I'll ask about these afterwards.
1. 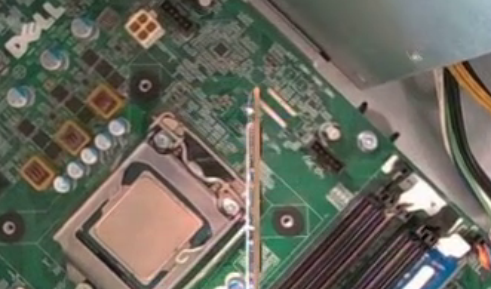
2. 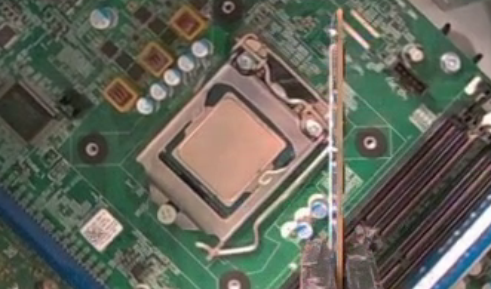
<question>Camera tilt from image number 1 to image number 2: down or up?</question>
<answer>down</answer>
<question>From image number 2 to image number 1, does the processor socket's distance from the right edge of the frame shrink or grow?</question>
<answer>grow</answer>
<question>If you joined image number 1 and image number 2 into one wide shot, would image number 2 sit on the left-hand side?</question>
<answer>yes</answer>
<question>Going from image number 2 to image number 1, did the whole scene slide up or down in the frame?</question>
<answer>down</answer>
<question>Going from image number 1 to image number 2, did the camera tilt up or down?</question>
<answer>down</answer>
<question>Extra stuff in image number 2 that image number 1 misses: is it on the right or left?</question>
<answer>left</answer>
